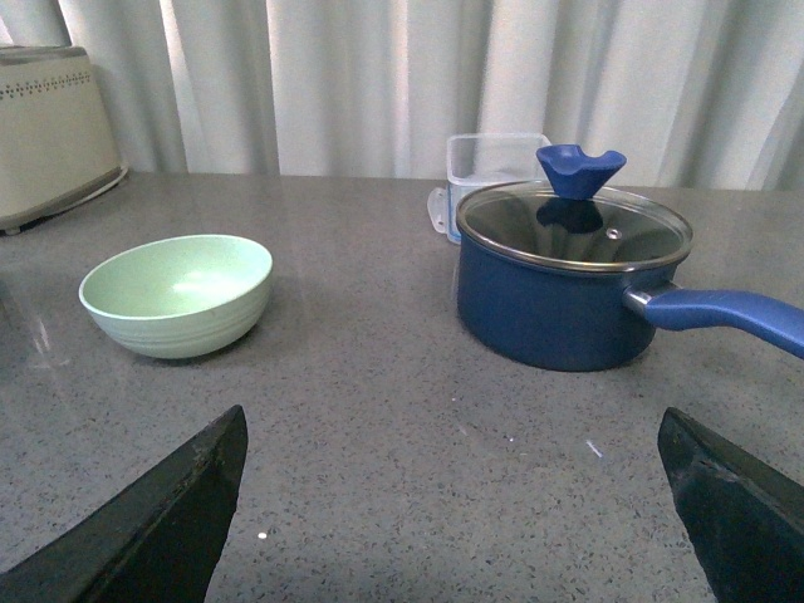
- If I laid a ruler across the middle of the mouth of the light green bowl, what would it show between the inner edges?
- 13 cm
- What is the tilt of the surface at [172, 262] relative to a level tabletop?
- 74°
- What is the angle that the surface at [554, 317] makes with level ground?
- 85°
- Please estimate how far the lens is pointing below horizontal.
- 30°
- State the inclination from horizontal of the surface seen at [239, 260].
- 76°
